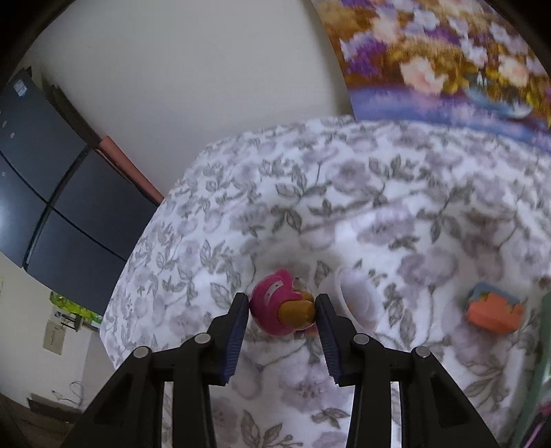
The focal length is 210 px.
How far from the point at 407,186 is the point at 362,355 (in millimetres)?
243

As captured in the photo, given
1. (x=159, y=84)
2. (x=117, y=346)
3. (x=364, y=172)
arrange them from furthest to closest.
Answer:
(x=159, y=84) → (x=117, y=346) → (x=364, y=172)

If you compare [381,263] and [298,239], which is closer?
[381,263]

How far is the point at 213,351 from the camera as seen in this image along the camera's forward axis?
7.0 cm

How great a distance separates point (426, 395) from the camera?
0.137 feet

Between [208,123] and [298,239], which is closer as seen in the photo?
[298,239]

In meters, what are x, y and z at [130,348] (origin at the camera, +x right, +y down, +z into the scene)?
(-0.296, 0.210, 0.304)

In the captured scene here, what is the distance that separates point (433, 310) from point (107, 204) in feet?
4.769

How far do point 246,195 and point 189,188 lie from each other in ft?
0.723

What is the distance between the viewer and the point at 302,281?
23.3 centimetres

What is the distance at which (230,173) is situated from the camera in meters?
0.434

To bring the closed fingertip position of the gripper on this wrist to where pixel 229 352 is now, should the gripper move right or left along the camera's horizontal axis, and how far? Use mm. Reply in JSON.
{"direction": "left", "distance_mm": 19}

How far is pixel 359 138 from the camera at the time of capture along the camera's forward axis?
31.9cm

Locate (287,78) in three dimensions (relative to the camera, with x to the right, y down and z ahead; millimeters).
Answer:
(18, -373, 373)

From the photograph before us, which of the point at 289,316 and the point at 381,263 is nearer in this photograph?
the point at 289,316

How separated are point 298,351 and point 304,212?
177 millimetres

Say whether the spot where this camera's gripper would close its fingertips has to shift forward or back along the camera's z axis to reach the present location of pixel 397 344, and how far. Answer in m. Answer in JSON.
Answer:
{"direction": "forward", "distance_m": 0.026}

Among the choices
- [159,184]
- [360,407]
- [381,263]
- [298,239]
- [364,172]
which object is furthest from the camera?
[159,184]

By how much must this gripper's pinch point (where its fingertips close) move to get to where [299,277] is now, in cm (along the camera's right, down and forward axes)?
(2.3, 0.5, 10.6)

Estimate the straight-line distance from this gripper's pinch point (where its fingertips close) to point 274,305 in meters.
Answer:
0.029

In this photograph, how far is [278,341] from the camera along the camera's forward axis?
208mm

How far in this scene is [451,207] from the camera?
0.615ft

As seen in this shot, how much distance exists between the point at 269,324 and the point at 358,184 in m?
0.236

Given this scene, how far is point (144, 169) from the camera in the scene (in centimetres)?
107.3

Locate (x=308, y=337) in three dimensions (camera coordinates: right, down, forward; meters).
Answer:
(0.030, 0.096, 0.198)

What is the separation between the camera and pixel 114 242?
101.9cm

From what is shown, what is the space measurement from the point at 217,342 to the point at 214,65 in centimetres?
60.4
